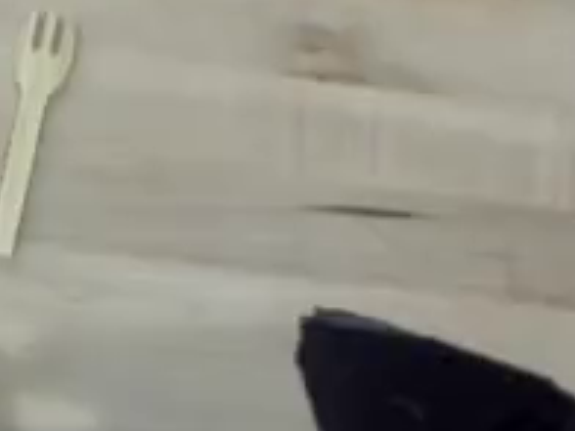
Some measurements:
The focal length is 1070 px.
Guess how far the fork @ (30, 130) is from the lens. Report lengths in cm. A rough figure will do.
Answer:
46 centimetres.
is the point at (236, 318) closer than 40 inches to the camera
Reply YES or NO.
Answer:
YES.
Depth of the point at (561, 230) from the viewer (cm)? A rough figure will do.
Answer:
53 centimetres.
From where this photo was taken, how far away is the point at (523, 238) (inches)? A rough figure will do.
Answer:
21 inches.
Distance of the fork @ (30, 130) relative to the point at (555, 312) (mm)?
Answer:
252 millimetres.
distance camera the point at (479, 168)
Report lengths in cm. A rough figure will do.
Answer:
52 centimetres.
